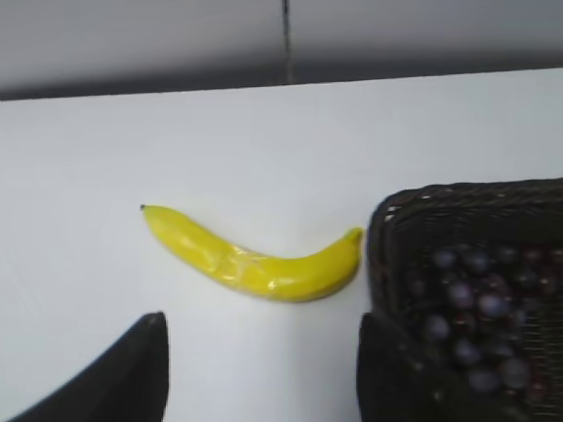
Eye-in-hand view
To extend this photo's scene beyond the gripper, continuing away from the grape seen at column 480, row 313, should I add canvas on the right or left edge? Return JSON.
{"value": "left"}
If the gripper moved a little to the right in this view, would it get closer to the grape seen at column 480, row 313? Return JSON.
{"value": "yes"}
